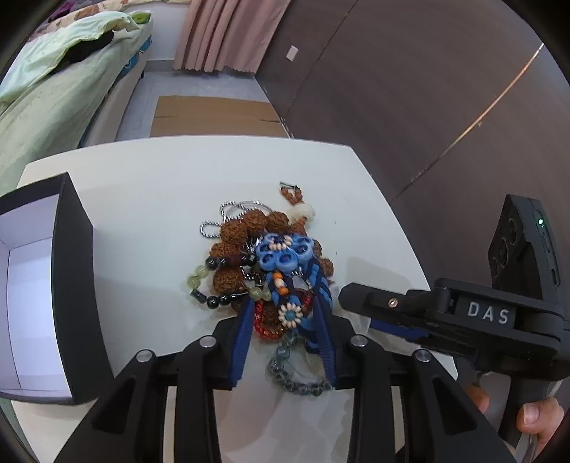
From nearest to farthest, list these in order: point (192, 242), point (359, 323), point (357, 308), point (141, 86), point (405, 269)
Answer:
point (357, 308), point (192, 242), point (359, 323), point (405, 269), point (141, 86)

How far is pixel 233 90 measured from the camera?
1143 mm

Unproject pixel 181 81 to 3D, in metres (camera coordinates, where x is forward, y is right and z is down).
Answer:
(1.017, -0.679, -1.071)

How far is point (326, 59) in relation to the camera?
2.364 ft

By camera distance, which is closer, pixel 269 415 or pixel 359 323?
pixel 269 415

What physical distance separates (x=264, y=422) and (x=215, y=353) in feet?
0.287

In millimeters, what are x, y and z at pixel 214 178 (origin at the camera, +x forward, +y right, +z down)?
(185, -64, -59)

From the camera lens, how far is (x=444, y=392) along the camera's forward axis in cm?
4.3

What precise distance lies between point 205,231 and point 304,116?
100.4 centimetres

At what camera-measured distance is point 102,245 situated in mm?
118

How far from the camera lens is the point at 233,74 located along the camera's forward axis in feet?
4.182

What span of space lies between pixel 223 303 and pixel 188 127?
3.268 ft

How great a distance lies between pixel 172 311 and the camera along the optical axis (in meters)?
0.124

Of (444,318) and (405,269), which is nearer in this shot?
(444,318)

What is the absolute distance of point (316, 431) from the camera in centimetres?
11.5

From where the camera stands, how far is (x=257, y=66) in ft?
3.966

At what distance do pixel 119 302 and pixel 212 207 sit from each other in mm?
105
